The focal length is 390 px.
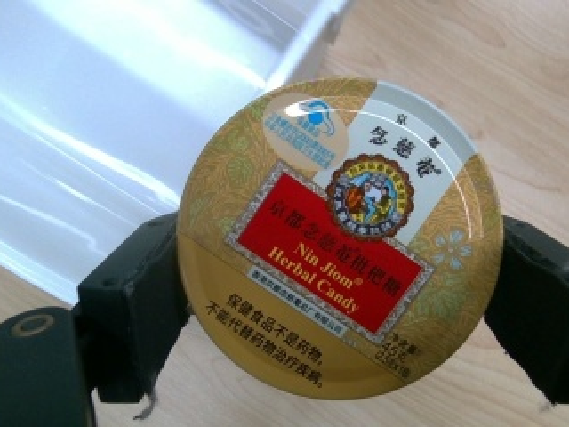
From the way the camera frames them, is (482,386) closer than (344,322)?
No

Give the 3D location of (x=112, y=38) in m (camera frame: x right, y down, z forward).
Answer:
(-0.108, -0.111, 0.248)

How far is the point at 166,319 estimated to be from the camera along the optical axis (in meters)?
0.08

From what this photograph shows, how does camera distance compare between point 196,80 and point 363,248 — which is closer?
point 363,248

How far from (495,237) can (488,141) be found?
20.2 centimetres

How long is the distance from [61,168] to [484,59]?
283 millimetres

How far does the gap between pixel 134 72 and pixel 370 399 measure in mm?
262

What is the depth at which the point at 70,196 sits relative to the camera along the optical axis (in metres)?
0.25

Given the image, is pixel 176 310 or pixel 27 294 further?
pixel 27 294

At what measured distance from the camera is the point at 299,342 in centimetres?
8.0

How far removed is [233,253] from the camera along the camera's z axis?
0.08 metres

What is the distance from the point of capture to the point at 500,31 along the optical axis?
0.25 metres

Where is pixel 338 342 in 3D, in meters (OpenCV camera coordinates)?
(0.011, 0.027, 0.079)

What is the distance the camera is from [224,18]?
24.7 cm

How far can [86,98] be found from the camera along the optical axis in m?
0.25

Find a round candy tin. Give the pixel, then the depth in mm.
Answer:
(338, 235), 77 mm

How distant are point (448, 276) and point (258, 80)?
0.20 meters

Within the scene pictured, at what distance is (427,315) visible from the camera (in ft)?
0.26
